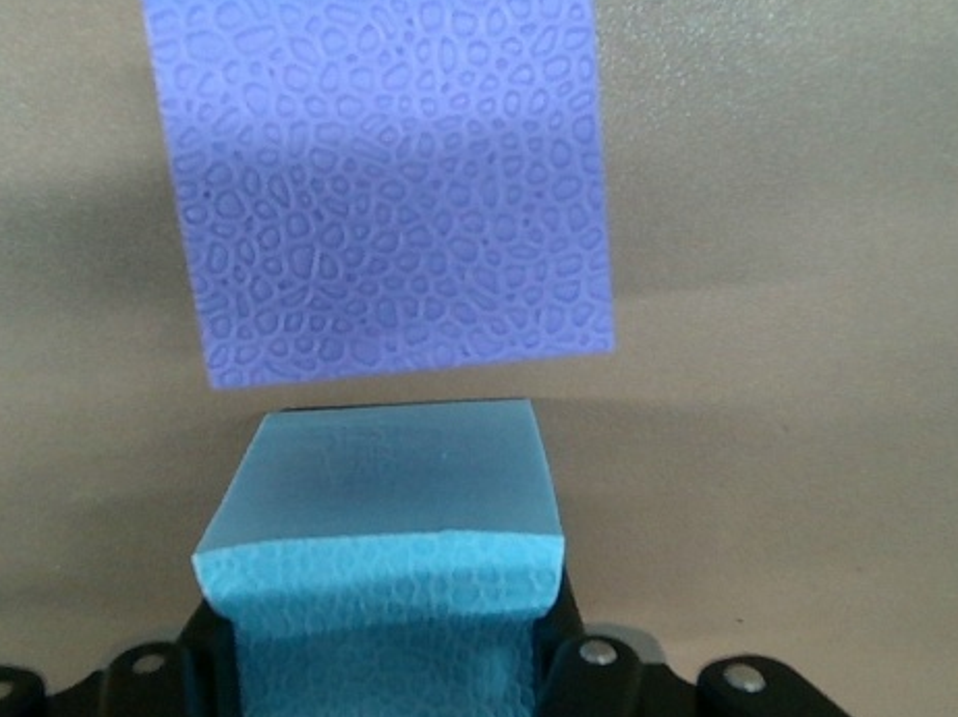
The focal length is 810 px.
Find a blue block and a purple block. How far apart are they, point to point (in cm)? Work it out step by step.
Blue block: pixel (378, 556), depth ~ 12.9 cm
Purple block: pixel (378, 106), depth ~ 16.5 cm
Gap in the image plane ~ 8.1 cm
Depth gap = 16.5 - 12.9 = 3.6 cm
Distance = sqrt(gap in the image plane**2 + depth gap**2) = sqrt(8.1**2 + 3.6**2) = 8.9 cm
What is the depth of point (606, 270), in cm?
17.0
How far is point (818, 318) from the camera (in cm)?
17.1
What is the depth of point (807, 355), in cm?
17.3
